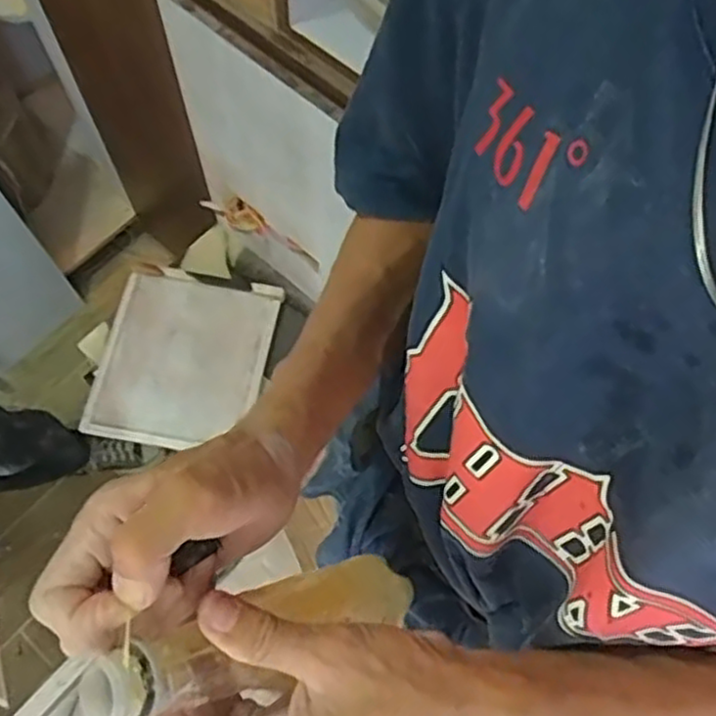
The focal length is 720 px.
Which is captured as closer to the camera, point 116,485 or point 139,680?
point 139,680

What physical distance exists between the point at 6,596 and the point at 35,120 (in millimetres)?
1135

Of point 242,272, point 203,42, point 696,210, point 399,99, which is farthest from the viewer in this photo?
point 242,272

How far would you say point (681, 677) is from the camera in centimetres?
32.3

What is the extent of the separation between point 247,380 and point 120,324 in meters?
0.249

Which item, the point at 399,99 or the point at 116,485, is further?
the point at 399,99

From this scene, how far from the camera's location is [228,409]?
49.76 inches

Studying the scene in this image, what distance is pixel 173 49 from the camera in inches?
39.12

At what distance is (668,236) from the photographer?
0.202 meters

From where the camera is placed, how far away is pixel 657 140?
196 millimetres

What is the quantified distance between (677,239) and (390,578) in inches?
10.52

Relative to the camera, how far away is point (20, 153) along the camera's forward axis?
1.723m

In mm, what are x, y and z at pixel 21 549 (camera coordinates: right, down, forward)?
(-756, 429, 1605)

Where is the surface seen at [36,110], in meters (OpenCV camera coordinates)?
(-0.794, -0.613, 1.768)

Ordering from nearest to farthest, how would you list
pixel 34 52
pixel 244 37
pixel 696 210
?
1. pixel 696 210
2. pixel 244 37
3. pixel 34 52

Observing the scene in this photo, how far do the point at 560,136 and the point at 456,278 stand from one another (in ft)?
0.322

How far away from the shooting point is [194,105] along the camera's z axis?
42.82 inches

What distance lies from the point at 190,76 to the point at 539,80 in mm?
917

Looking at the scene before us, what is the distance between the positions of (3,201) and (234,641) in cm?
165.0

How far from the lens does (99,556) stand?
294 mm

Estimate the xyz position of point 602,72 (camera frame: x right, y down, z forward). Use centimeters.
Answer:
(7.1, -8.3, 20.7)

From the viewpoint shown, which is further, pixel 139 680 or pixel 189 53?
pixel 189 53

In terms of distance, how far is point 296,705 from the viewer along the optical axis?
0.982ft
